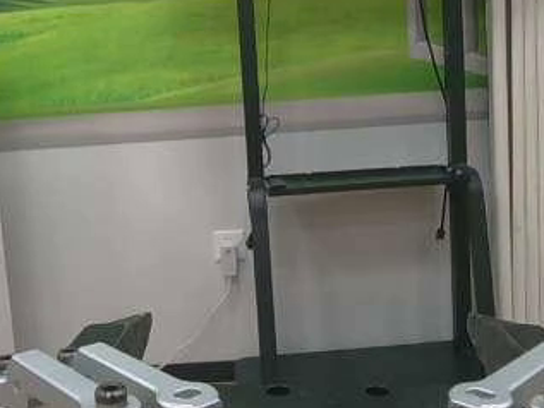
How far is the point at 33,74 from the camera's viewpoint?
1.78 meters

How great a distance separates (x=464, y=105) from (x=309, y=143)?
16.37 inches

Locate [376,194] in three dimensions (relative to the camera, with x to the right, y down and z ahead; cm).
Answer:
(28.7, -2.7, 184.0)

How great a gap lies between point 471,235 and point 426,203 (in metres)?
0.25

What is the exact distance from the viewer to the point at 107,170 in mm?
1829

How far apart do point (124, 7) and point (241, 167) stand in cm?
52.4

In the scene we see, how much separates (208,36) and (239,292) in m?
0.71

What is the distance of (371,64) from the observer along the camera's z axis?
1.78 meters

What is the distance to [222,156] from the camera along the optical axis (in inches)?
71.80

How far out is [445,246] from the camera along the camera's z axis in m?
1.87

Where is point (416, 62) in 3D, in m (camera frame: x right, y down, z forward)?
(0.387, -0.381, 1.782)

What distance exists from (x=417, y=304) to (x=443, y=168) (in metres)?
0.41

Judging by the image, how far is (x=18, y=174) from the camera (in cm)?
182.9

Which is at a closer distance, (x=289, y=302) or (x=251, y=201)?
(x=251, y=201)

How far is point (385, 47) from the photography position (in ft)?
5.82

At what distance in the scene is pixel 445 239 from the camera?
1.87 metres

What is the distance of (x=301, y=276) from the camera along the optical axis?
6.181 feet

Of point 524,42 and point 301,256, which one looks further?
point 301,256

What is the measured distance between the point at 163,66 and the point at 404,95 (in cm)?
64.9

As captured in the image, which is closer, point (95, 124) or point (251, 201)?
point (251, 201)

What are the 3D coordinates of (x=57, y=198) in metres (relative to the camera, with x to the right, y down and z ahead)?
(-0.586, -0.018, 1.841)
